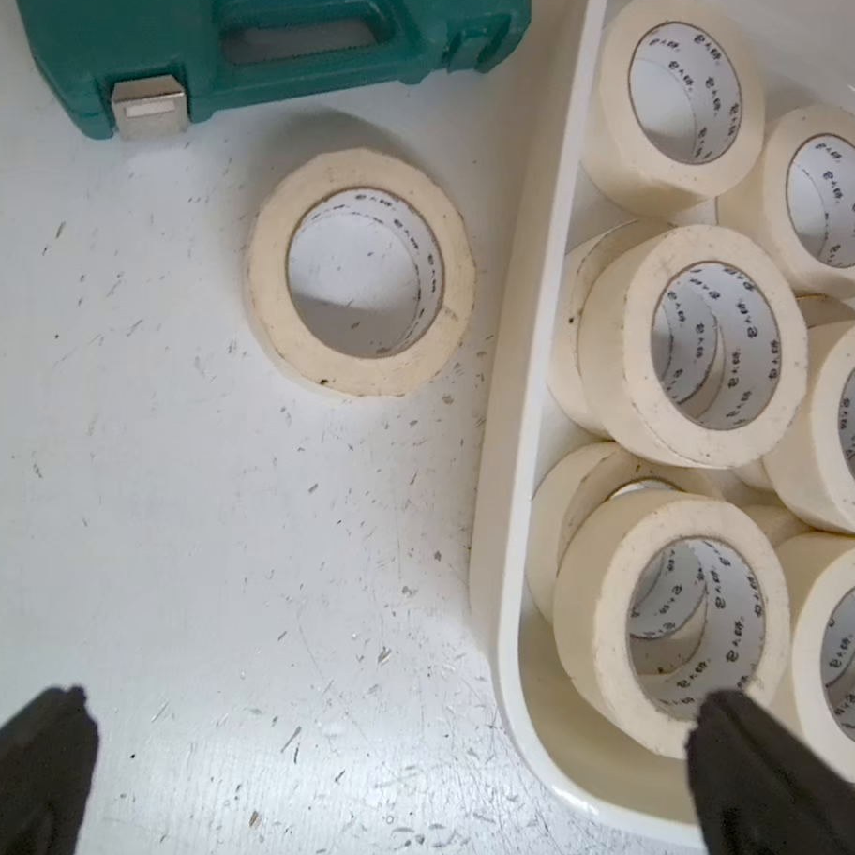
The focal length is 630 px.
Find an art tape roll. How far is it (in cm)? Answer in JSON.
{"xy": [669, 596], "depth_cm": 35.8}
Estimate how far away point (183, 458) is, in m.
0.309
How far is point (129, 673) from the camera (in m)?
0.296
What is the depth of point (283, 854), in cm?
30.9
